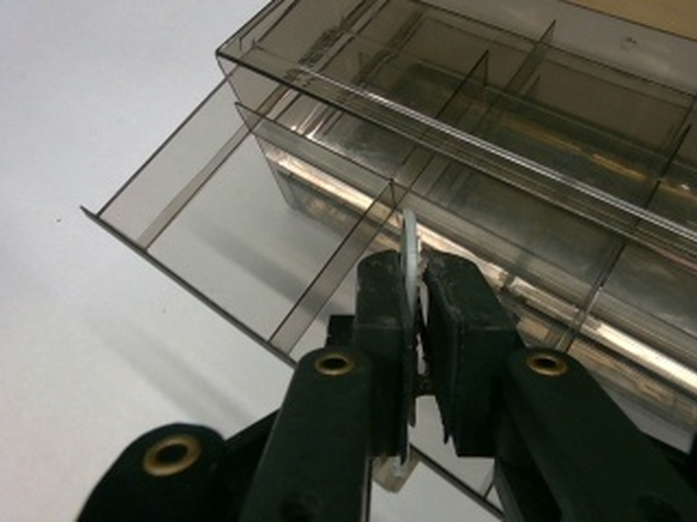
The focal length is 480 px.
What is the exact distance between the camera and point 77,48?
35.3cm

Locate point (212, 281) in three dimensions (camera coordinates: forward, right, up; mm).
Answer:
(250, -70, -11)

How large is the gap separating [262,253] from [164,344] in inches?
2.59

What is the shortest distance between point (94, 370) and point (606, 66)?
11.36 inches

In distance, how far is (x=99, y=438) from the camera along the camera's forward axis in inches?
8.77

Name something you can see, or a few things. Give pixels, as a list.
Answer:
- box [591,153]

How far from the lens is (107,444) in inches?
8.69

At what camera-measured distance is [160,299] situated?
0.821ft

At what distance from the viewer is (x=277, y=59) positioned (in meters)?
0.166

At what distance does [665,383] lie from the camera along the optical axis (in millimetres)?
189

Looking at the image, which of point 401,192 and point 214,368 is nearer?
point 401,192

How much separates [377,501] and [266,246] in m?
0.134

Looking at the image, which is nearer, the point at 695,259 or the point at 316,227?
the point at 695,259

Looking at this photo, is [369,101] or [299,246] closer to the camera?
[369,101]

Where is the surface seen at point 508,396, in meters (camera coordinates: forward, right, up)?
(0.065, 0.023, -0.019)

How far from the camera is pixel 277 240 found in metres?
0.255

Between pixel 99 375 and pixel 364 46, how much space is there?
205 millimetres

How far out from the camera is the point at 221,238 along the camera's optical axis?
0.261m
